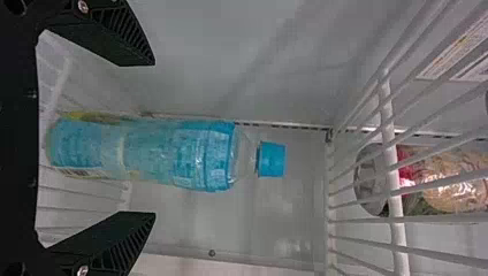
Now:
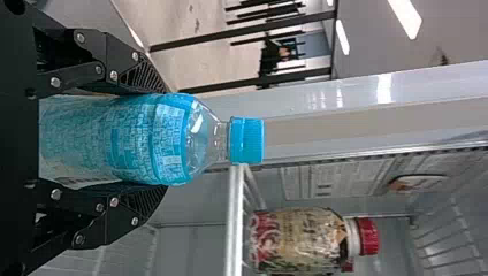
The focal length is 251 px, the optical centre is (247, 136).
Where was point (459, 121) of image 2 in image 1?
out of view
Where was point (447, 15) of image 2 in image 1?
out of view
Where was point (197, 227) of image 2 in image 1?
hidden
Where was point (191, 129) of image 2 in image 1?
moved
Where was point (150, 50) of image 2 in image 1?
out of view
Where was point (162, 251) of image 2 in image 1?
hidden
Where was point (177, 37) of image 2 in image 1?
out of view
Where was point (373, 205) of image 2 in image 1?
out of view
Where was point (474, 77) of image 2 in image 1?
out of view
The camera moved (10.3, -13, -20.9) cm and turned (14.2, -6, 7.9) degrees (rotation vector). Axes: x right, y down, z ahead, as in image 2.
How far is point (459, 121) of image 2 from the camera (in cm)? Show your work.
Match in image 1: out of view, so can't triangulate
Depth ≈ 23.8 cm
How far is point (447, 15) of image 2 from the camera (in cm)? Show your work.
Match in image 1: out of view, so can't triangulate
Depth ≈ 214.4 cm
